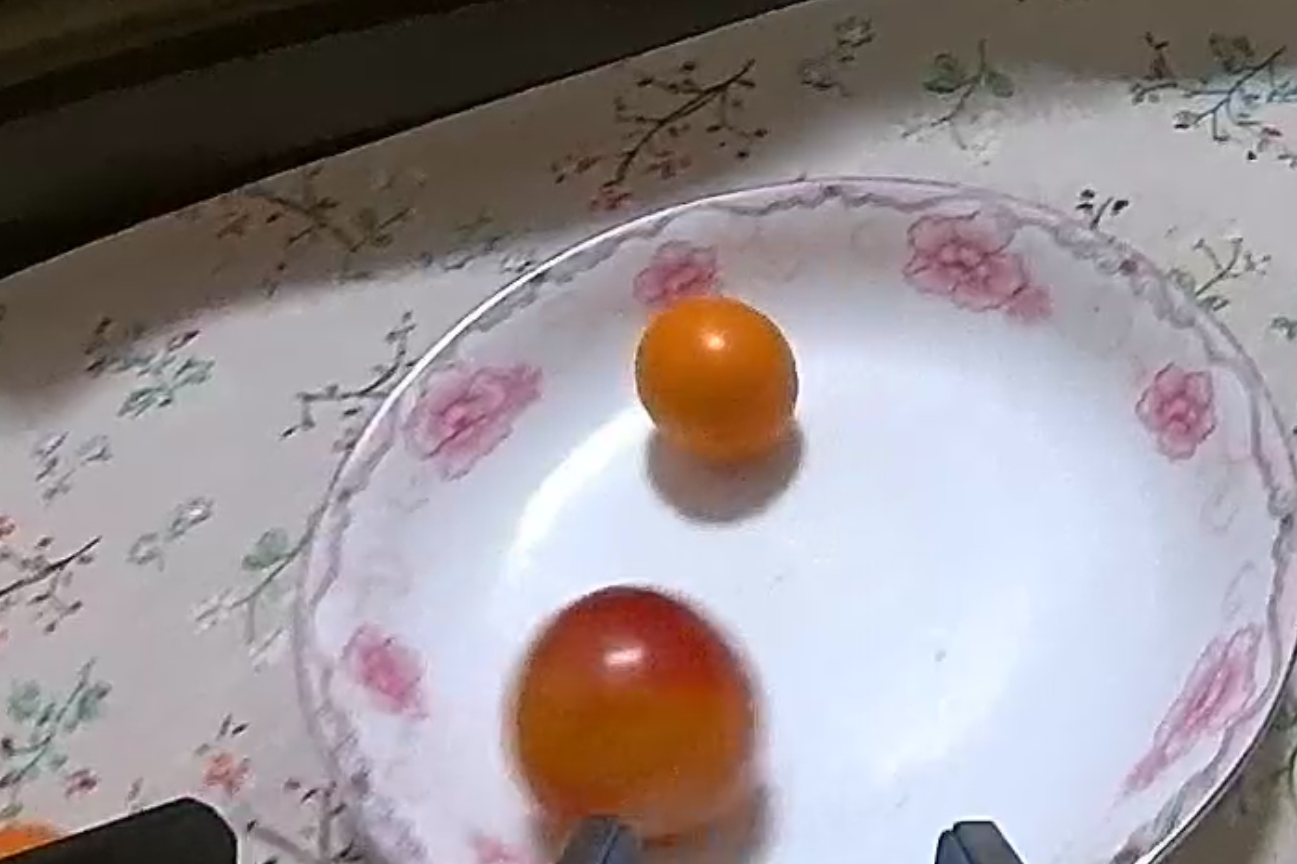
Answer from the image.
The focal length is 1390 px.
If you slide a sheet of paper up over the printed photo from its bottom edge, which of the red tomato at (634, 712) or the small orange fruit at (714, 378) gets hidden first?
The red tomato.

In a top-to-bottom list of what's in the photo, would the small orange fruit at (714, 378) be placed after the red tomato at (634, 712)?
No.

